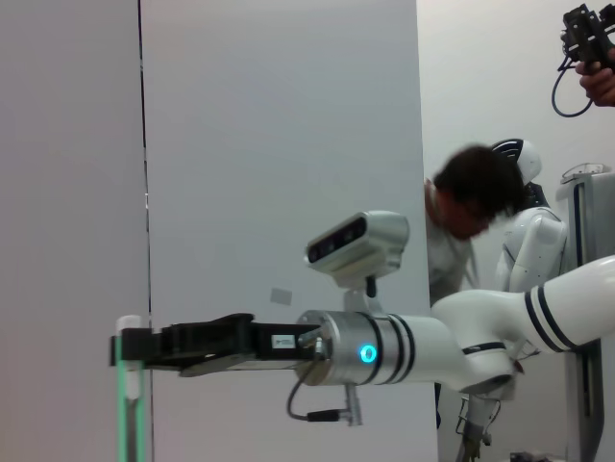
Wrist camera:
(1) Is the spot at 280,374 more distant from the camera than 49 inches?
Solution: no
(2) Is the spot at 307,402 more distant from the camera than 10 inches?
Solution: yes
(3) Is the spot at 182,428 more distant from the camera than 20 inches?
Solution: yes
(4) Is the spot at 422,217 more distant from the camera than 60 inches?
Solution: no
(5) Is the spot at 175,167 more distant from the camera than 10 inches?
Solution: yes
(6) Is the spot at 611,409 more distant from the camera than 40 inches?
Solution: yes
